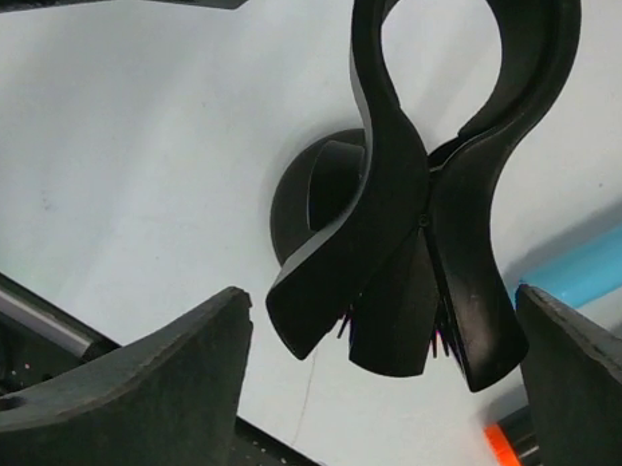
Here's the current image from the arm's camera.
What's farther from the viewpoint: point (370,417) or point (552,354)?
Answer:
point (370,417)
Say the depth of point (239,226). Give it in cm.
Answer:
34.7 centimeters
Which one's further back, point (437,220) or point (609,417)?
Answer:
point (437,220)
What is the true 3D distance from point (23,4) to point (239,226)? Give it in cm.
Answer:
21.5 centimeters
